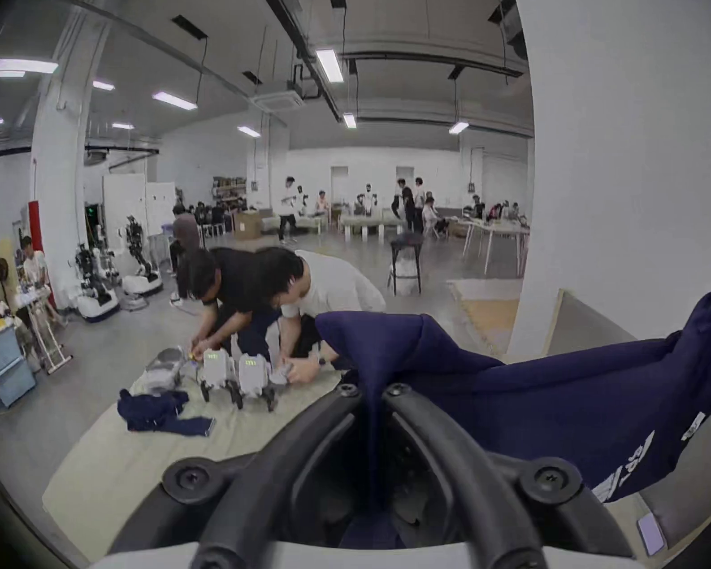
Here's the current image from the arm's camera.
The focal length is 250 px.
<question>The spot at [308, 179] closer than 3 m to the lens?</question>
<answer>no</answer>
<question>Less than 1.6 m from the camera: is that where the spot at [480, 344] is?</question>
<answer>no</answer>
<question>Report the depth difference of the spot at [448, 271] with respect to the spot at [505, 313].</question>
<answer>1.56 m</answer>
